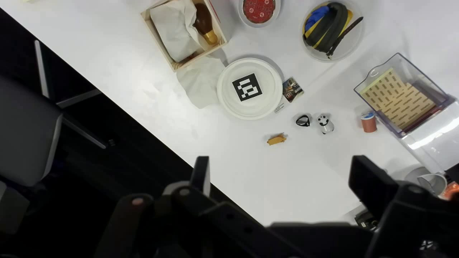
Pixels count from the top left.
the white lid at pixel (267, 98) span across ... 15 cm
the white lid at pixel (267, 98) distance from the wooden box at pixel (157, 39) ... 28 cm
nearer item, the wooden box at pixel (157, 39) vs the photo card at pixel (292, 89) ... the wooden box
